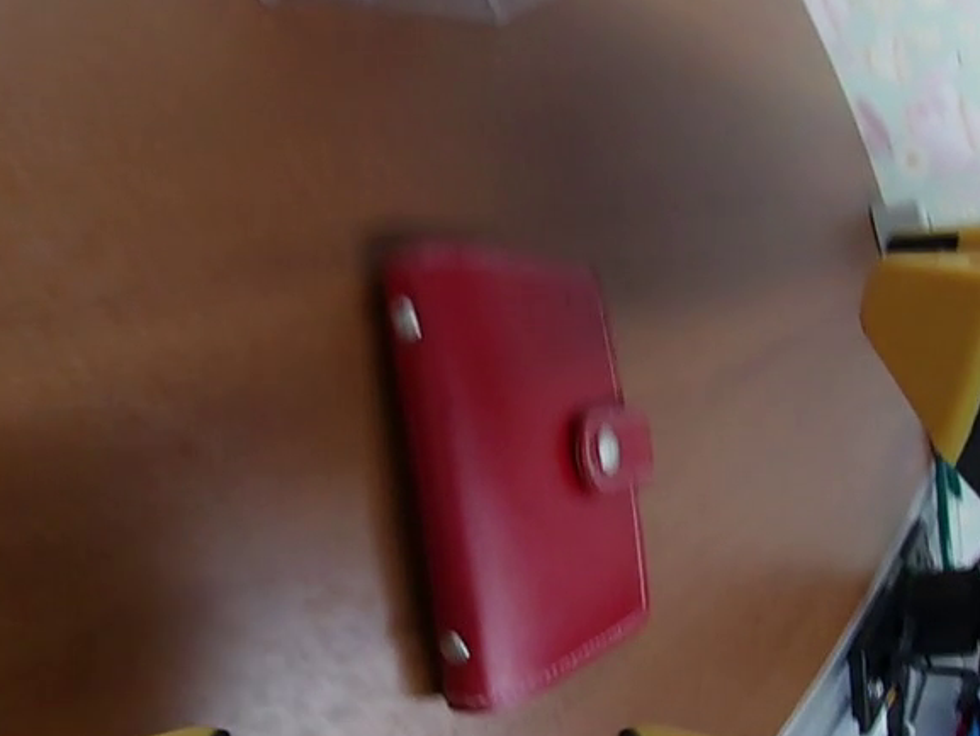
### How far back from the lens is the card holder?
In this image, the depth of the card holder is roughly 16.3 cm.

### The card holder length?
Measured end to end, the card holder is approximately 10.6 cm.

